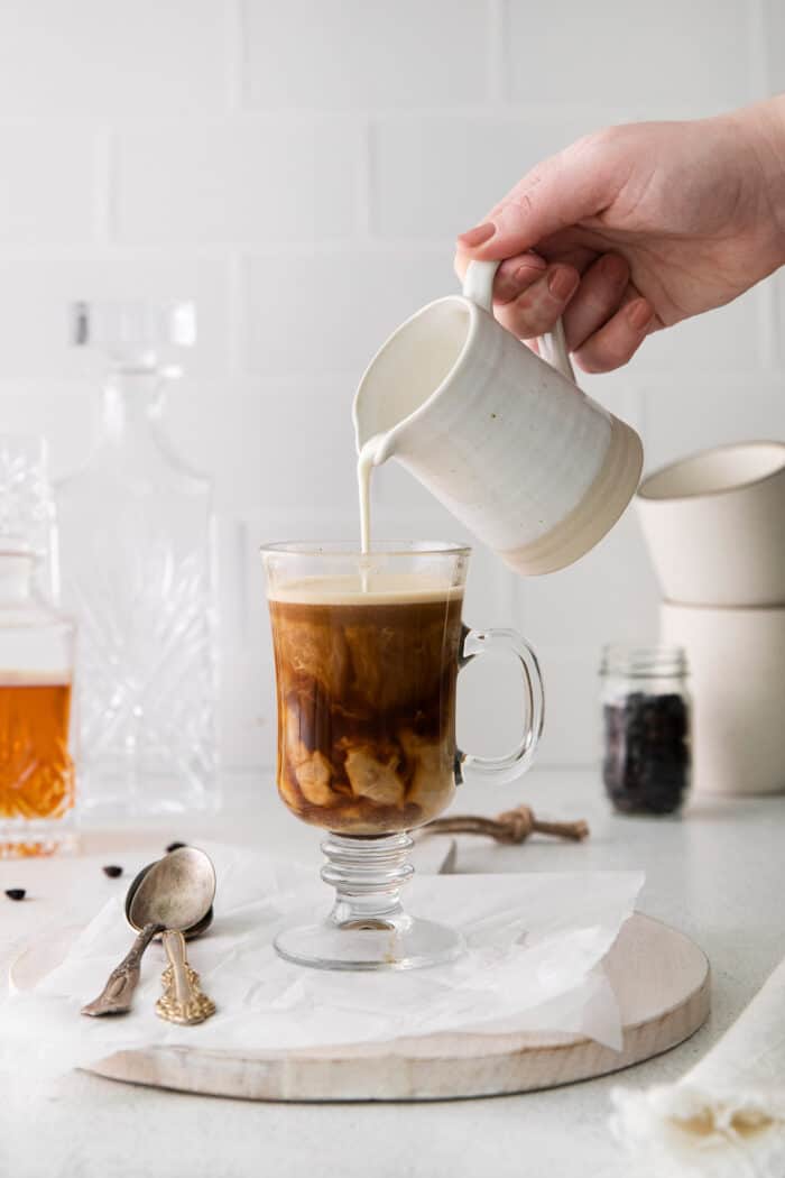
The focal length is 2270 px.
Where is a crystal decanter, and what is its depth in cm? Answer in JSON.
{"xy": [141, 579], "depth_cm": 108.4}
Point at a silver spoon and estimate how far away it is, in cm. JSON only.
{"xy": [157, 913], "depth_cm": 79.6}
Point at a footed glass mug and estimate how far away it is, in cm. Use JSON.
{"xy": [376, 730], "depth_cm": 76.7}
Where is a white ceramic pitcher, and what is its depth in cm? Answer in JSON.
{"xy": [498, 431], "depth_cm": 76.0}
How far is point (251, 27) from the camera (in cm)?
112.1
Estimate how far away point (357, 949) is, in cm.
76.9
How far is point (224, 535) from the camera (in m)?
1.144
